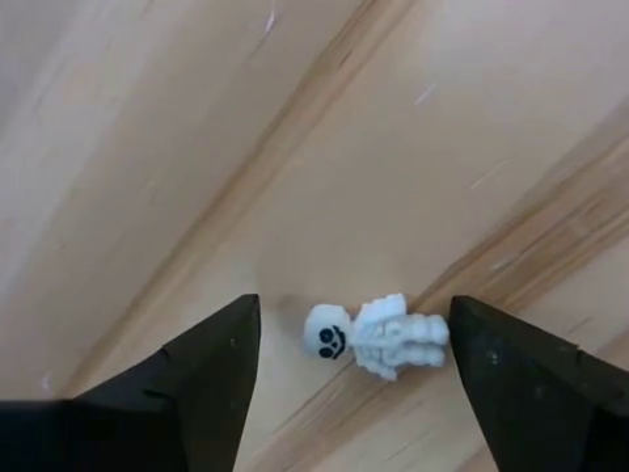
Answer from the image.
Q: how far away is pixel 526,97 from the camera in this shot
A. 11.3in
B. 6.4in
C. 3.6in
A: C. 3.6in
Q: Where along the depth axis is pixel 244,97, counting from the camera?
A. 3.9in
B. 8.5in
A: A. 3.9in
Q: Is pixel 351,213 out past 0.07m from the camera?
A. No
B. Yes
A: B. Yes
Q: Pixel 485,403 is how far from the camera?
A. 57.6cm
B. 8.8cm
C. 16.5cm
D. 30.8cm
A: B. 8.8cm
